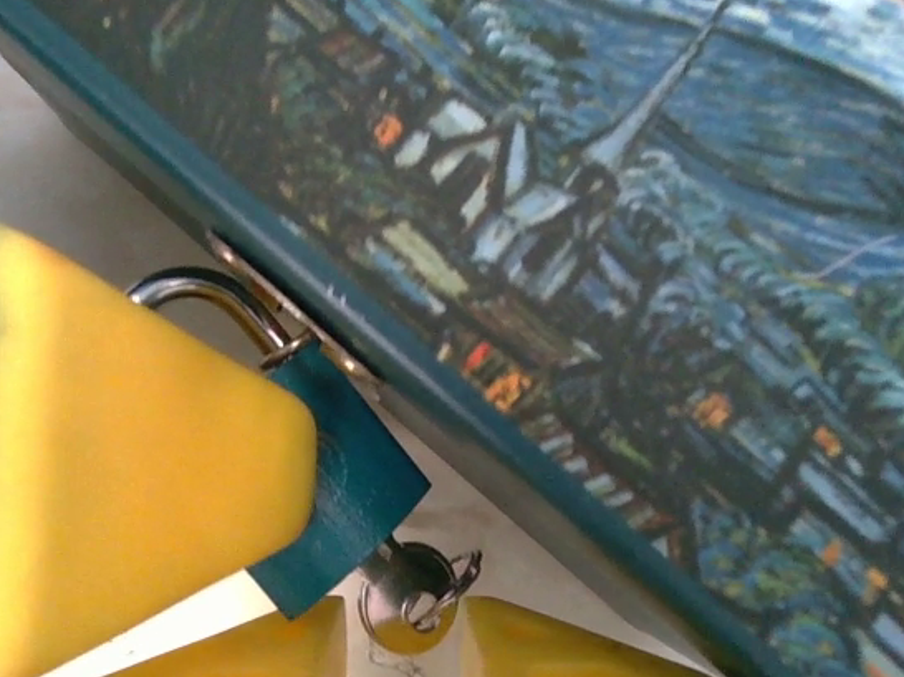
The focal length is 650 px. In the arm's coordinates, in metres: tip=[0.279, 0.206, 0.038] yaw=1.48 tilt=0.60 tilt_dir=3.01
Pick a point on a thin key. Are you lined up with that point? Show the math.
Thin key: pixel (409, 596)
Spot straight below the gripper: (405, 628)
Offset right in the image ≈ 0.000 m
Offset up in the image ≈ 0.006 m
Image right, in the arm's axes = (cos(yaw), sin(yaw)) = (cos(1.48), sin(1.48)) = (0.091, 0.996)
Image up, in the arm's axes = (-sin(yaw), cos(yaw)) = (-0.996, 0.091)
Move = offset right × image right + offset up × image up = 0.000 × (0.091, 0.996) + 0.006 × (-0.996, 0.091) = (-0.006, 0.001) m
New position = tip + move = (0.279, 0.206) + (-0.006, 0.001) = (0.273, 0.207) m
Length of the move = √((-0.006)² + 0.001²) = 0.006 m
Lined up (within 0.02 m)? 0.006 < 0.02, so yes
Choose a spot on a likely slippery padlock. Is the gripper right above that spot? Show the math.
Likely slippery padlock: pixel (343, 494)
Spot straight below the gripper: (405, 628)
Offset right in the image ≈ -0.008 m
Offset up in the image ≈ 0.020 m
Image right, in the arm's axes = (cos(yaw), sin(yaw)) = (cos(1.48), sin(1.48)) = (0.091, 0.996)
Image up, in the arm's axes = (-sin(yaw), cos(yaw)) = (-0.996, 0.091)
Move = offset right × image right + offset up × image up = -0.008 × (0.091, 0.996) + 0.020 × (-0.996, 0.091) = (-0.021, -0.006) m
New position = tip + move = (0.279, 0.206) + (-0.021, -0.006) = (0.258, 0.200) m
Length of the move = √((-0.021)² + (-0.006)²) = 0.022 m
Lined up (within 0.02 m)? 0.022 ≥ 0.02, so no
